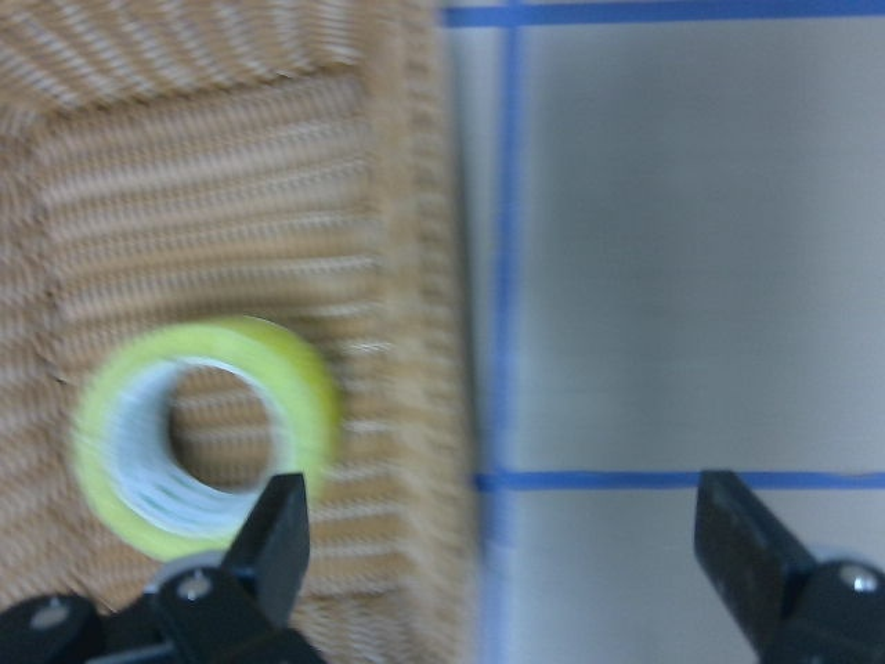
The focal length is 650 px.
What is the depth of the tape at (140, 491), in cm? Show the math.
Physical size ≈ 12.4 cm
Edges: (84, 495), (324, 365)
Size in the image = √((324 − 84)² + (495 − 365)²) = 273 px
Depth = focal length × physical size / size in the image = 650 × 12.4 / 273 = 29.5 cm
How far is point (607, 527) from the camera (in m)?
0.349
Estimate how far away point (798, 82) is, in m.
0.317
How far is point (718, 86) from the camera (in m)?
0.318
